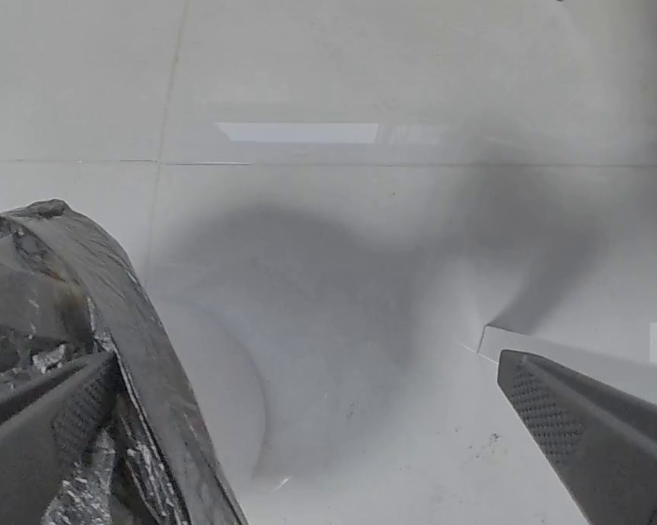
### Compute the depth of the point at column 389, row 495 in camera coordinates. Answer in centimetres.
Roughly 32.3 centimetres

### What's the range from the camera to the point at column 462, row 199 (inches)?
Roughly 13.1 inches

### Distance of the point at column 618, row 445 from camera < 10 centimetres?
Yes

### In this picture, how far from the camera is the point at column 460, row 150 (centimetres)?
Roughly 33.4 centimetres

